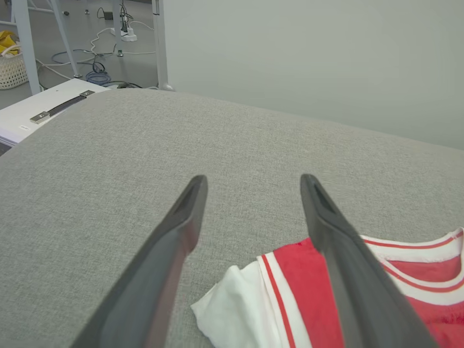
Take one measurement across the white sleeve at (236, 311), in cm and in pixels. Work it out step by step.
True size ≈ 5.5 cm
Endpoints: (197, 322), (270, 302)
Apparent size = √((270 − 197)² + (322 − 302)²) = 76 px
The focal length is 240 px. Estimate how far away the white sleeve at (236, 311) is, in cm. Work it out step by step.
Depth = focal length × true size / apparent size = 240 × 5.5 / 76 = 17.4 cm
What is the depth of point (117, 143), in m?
0.295
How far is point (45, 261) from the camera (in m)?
0.183
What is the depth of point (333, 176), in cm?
29.8
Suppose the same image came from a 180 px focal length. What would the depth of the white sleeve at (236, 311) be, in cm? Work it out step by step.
Depth = focal length × true size / apparent size = 180 × 5.5 / 76 = 13.0 cm
